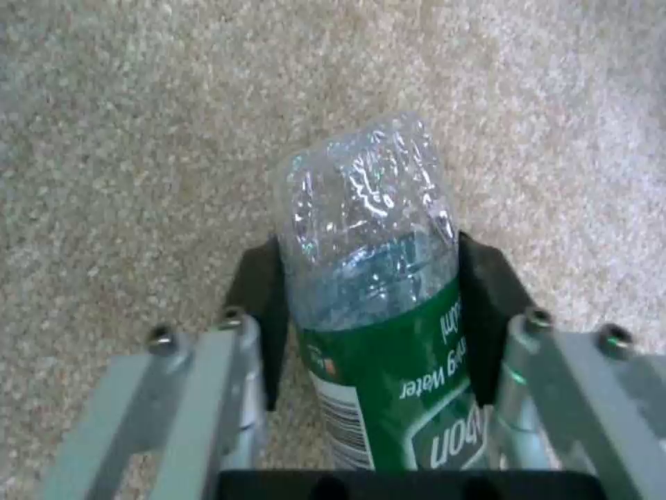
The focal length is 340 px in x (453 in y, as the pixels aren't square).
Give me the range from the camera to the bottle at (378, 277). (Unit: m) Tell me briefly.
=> Close to 0.099m.
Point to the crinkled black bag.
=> I don't see the crinkled black bag anywhere in the frame.
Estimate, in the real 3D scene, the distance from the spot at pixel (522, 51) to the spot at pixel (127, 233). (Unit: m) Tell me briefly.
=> Around 0.192m, point to point.
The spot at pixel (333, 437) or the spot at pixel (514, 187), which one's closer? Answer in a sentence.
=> It's the spot at pixel (333, 437).
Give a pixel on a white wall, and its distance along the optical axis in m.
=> I can't see the white wall here.
